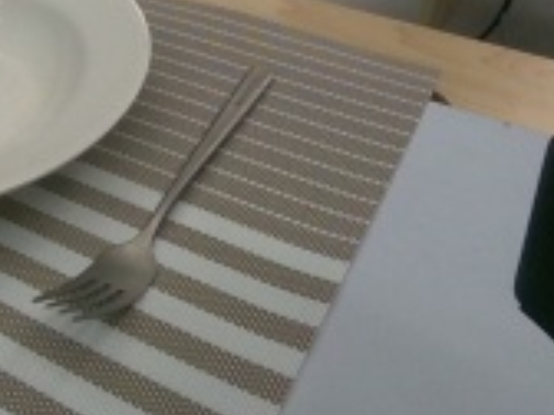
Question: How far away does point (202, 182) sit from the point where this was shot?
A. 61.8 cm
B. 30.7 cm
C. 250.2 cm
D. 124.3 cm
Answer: B.

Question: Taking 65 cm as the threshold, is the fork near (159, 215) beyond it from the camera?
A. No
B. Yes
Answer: A.

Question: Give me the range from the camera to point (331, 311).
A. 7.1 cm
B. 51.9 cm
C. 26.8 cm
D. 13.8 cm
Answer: C.

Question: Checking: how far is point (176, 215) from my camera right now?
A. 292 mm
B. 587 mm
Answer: A.

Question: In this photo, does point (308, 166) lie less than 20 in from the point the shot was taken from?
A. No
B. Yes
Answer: B.

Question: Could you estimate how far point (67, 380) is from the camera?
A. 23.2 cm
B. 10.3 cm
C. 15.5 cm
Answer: A.

